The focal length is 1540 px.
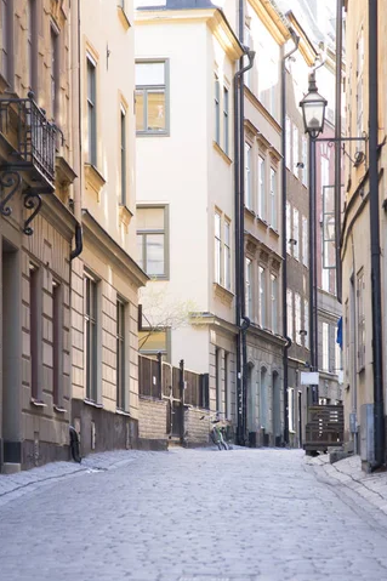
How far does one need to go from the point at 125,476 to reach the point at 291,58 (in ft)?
124

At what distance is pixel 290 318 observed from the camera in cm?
5308

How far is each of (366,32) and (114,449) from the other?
28.8ft

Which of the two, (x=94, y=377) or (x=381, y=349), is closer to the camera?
(x=381, y=349)

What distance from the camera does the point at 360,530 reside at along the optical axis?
11.3 meters

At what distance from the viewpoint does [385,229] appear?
19.8 m

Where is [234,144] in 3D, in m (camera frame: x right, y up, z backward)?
(1.18, 4.15, -44.05)

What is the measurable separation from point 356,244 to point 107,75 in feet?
19.6

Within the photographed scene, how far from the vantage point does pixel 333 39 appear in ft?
212

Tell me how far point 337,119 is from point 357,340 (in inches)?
245

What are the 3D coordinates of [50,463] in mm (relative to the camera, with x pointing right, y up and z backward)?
(-1924, -2332, -20728)

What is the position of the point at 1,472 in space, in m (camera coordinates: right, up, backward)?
(-2.17, -2.06, -17.50)

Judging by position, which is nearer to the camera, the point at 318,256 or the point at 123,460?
the point at 123,460

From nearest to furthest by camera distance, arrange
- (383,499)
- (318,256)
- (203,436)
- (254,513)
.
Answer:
(254,513)
(383,499)
(203,436)
(318,256)

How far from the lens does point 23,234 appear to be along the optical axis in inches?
765

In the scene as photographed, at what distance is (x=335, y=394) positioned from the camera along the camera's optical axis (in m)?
61.5

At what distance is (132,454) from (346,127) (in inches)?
323

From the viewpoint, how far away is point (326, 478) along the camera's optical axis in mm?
19513

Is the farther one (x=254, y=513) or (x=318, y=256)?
(x=318, y=256)

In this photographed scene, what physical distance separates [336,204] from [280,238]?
21410 mm

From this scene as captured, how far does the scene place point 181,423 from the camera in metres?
36.4

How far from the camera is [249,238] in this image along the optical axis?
4554 centimetres

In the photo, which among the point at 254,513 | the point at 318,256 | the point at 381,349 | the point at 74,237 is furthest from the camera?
the point at 318,256
